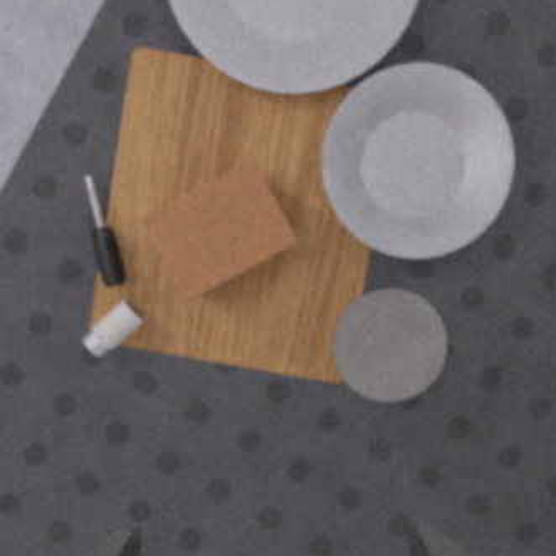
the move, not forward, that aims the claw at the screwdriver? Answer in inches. Move 5.7 inches left and 2.0 inches up to align with the screwdriver.
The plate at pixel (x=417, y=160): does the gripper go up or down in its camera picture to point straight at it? The answer is up.
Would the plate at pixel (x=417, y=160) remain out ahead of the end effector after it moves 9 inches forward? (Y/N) Y.
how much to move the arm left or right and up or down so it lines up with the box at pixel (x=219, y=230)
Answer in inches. 1.6 inches left and 2.5 inches up, roughly.
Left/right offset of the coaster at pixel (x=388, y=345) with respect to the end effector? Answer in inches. About 4.1 inches right, I think.
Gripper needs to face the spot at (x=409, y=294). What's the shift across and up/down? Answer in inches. 4.8 inches right and 0.2 inches up in the gripper's own frame.
